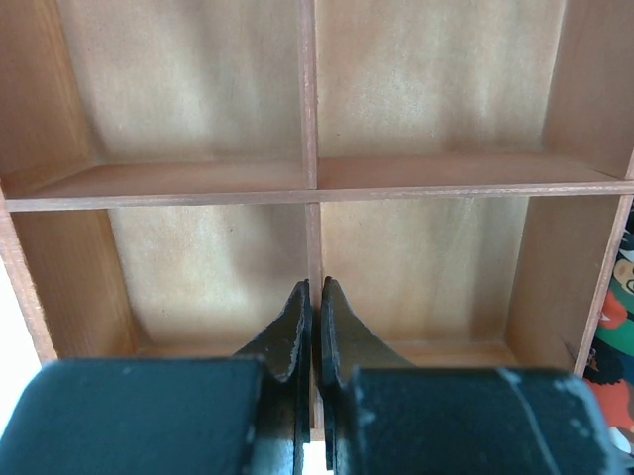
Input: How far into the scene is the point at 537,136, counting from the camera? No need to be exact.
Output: 0.15 m, roughly.
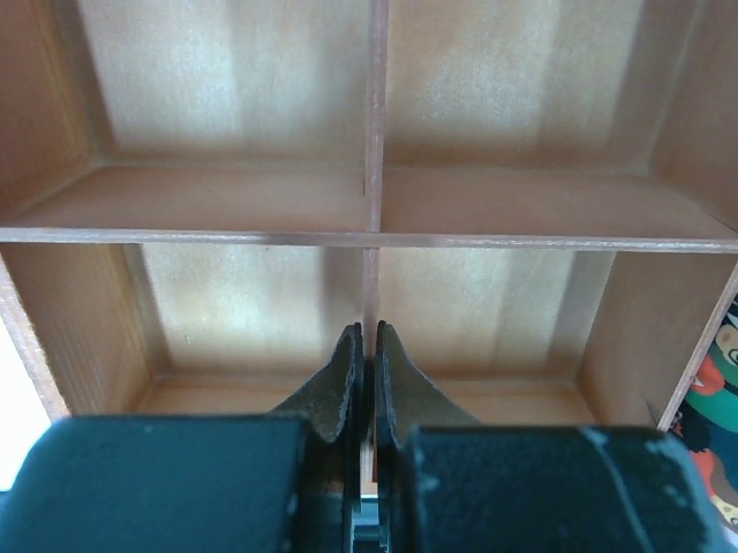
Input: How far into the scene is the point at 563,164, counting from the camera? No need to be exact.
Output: 0.15 m, roughly.
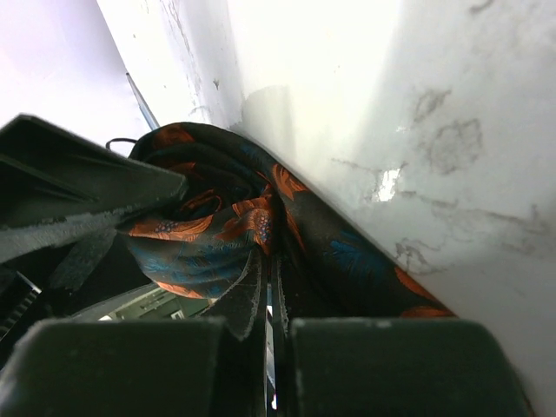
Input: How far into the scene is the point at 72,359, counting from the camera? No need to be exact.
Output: 0.03 m, roughly.
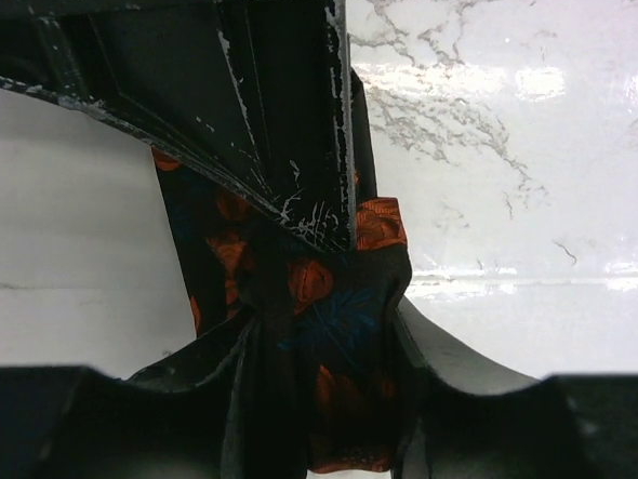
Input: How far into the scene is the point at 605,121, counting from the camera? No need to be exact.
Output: 0.16 m, roughly.
